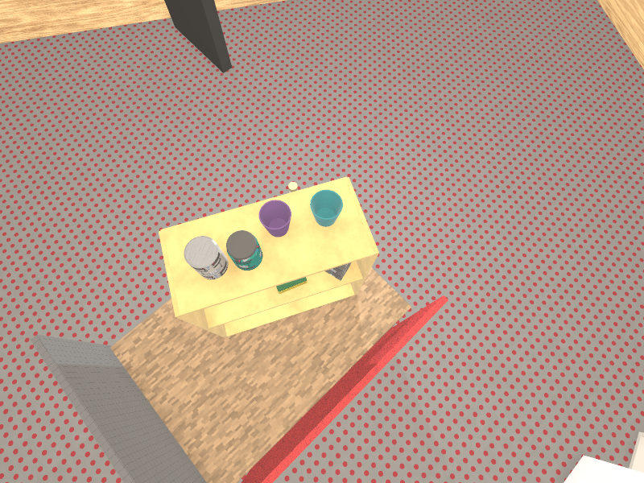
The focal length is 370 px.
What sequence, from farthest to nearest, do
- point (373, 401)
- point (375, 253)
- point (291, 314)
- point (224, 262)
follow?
point (373, 401), point (291, 314), point (375, 253), point (224, 262)

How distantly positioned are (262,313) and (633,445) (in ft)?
6.754

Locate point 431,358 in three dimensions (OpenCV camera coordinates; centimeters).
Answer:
(59.9, 64.3, 204.2)

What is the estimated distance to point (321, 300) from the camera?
138.9cm

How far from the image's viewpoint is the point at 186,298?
88.4 centimetres

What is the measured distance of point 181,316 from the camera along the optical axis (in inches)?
34.81

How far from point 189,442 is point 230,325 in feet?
1.291

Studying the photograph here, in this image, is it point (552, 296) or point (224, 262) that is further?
point (552, 296)

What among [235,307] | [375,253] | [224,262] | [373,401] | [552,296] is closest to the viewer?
[224,262]

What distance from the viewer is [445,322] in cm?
211.1

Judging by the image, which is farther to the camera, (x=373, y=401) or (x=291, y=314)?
(x=373, y=401)

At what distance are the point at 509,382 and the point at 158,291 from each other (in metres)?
2.017

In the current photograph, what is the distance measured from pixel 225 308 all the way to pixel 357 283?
17.59 inches

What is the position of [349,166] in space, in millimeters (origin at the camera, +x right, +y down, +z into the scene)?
(183, -495, 2445)

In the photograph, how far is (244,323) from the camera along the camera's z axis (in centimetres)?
135.6

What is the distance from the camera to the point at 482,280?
2.198 metres

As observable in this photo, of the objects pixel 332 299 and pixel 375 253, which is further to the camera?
pixel 332 299

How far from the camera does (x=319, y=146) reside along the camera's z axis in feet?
8.181

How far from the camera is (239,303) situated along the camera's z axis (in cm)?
113.1

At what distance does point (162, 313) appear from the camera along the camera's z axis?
137.3 cm

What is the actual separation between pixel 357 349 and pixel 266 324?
34.3cm

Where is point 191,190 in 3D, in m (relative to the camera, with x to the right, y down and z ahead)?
(-0.826, -0.325, 2.364)

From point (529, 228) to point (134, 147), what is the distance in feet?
8.501
